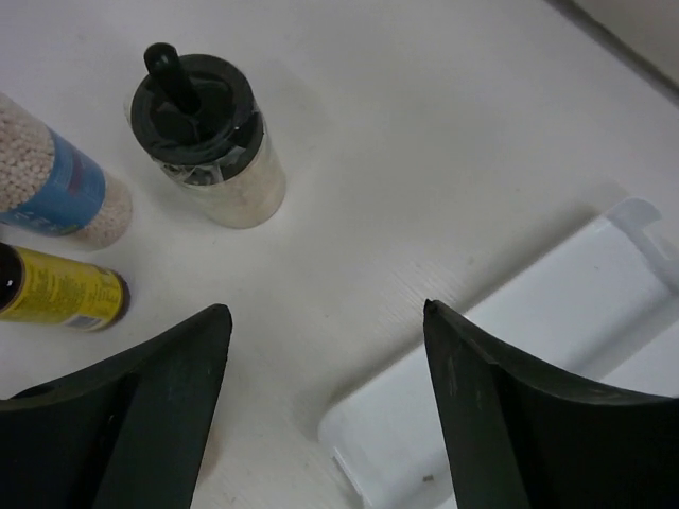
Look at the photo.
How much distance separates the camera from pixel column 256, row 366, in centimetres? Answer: 28.0 cm.
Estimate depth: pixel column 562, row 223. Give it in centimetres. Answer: 30.4 cm.
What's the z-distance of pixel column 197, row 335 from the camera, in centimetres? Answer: 11.7 cm.
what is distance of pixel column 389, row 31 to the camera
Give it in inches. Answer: 13.3 in.
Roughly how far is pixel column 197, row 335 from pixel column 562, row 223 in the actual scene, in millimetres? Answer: 279 mm.
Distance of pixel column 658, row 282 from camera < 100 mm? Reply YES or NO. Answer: NO.
